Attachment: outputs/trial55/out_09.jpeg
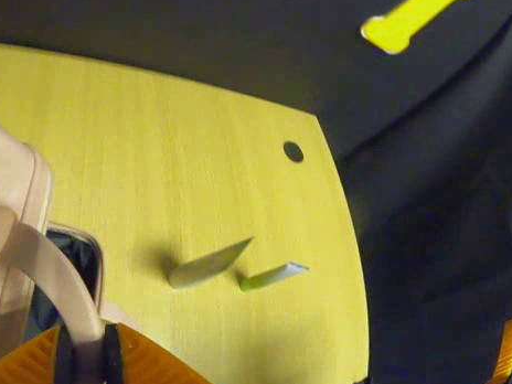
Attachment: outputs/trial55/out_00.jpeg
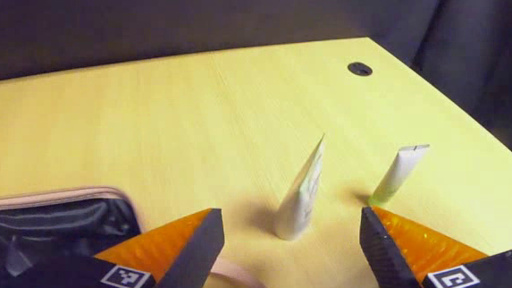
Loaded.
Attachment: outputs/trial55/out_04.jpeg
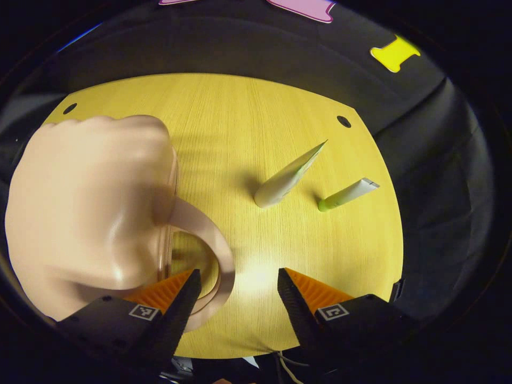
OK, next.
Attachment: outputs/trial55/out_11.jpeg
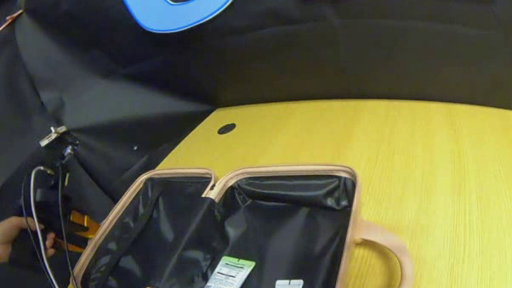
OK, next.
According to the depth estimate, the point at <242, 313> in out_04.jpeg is 197 mm from the camera.
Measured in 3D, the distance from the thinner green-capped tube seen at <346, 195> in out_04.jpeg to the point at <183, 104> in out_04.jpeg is 357 mm.
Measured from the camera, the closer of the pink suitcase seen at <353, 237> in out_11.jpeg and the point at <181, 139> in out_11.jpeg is the pink suitcase seen at <353, 237> in out_11.jpeg.
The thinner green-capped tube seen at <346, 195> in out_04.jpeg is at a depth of 235 mm.
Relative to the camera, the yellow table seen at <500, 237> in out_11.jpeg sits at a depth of 235 mm.
